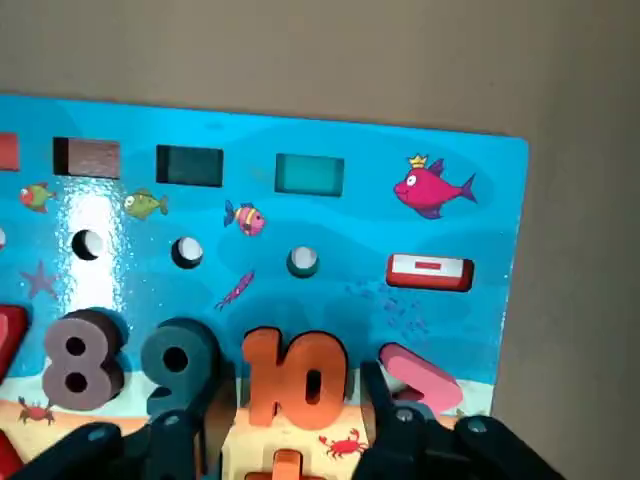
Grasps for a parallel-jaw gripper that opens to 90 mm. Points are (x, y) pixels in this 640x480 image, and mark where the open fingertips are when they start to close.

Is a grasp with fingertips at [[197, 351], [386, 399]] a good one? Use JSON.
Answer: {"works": false, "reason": "blocked"}

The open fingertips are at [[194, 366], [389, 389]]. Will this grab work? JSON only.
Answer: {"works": false, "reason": "blocked"}

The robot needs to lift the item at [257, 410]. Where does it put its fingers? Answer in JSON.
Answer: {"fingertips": [[250, 288], [331, 458]]}

